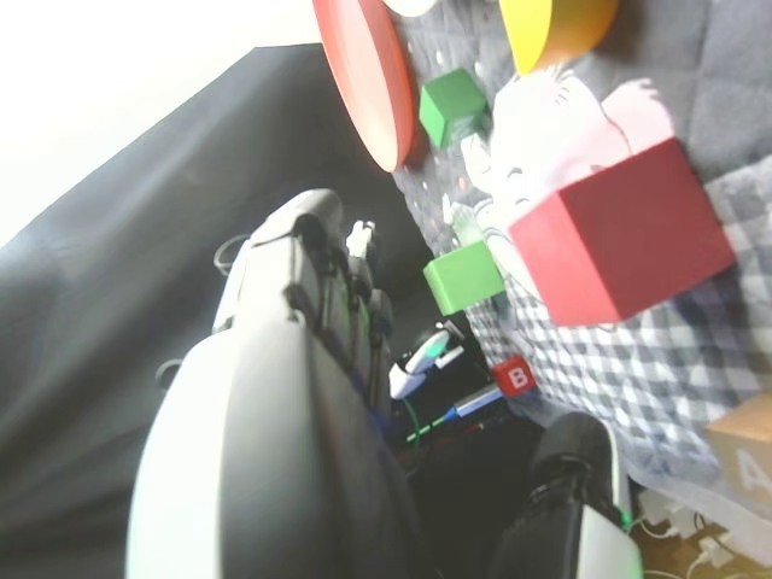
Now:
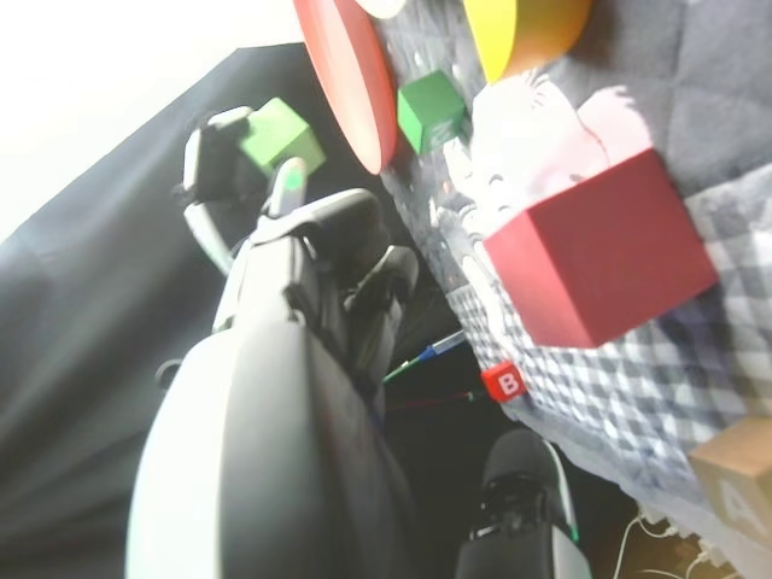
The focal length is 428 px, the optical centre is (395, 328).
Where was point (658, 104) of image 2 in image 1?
[681, 95]
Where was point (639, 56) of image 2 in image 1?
[665, 49]
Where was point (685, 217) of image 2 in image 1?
[705, 201]
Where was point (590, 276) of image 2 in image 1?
[616, 254]
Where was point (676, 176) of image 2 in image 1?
[697, 163]
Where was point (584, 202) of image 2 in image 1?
[611, 185]
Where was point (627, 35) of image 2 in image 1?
[654, 30]
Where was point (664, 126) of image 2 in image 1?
[686, 115]
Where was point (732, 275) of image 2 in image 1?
[750, 255]
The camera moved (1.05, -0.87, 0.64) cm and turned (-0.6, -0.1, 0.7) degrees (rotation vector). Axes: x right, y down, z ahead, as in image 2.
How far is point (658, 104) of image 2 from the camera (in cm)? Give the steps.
In image 1: (681, 95)
Lens distortion: too large to triangulate
Estimated depth ≈ 9.7 cm
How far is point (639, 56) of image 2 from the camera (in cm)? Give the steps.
In image 1: (665, 49)
Lens distortion: too large to triangulate
Estimated depth ≈ 9.5 cm
